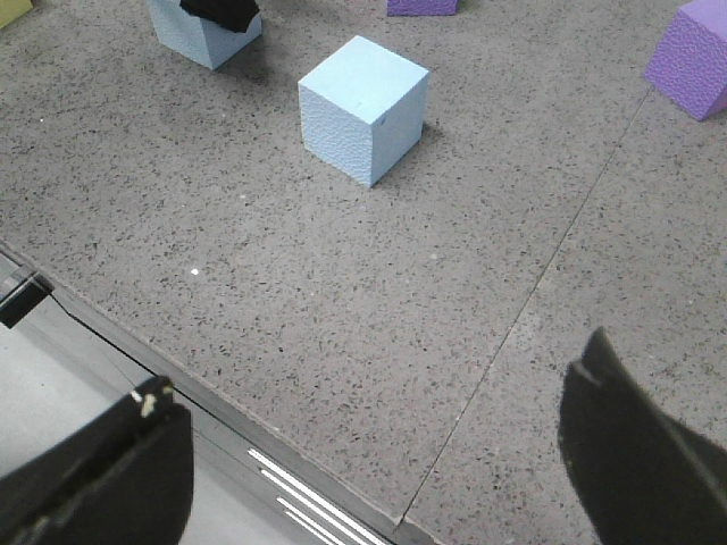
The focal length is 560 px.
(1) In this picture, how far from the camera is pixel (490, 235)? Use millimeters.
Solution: 361 mm
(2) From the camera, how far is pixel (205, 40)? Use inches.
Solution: 16.6 in
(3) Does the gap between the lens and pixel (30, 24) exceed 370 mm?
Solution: yes
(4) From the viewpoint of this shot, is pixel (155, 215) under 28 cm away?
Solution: no
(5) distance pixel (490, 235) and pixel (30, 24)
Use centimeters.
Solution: 41.8 cm
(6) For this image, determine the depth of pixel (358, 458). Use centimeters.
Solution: 28.4 cm
